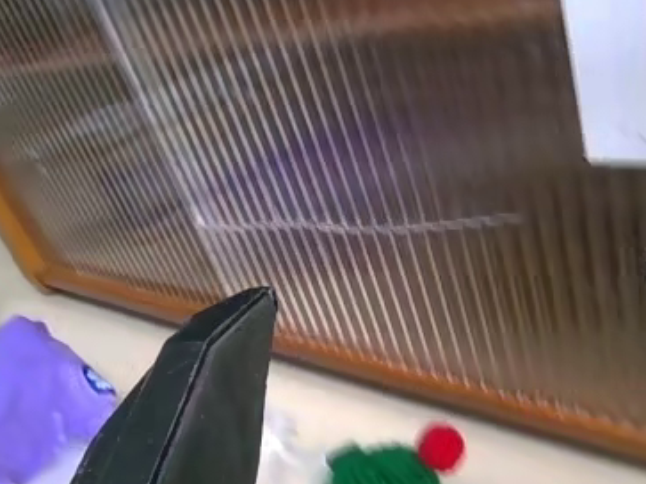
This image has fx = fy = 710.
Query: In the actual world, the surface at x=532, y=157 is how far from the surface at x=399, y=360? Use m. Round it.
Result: Around 0.11 m, point to point.
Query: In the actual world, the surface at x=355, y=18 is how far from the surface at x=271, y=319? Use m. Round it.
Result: Around 0.12 m, point to point.
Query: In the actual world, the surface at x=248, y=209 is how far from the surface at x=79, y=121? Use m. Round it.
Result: Around 0.10 m, point to point.
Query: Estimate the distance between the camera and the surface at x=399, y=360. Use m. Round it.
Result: The depth is 0.26 m.
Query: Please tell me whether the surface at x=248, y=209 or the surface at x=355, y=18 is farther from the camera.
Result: Probably the surface at x=248, y=209.
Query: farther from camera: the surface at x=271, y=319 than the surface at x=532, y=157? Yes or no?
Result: no
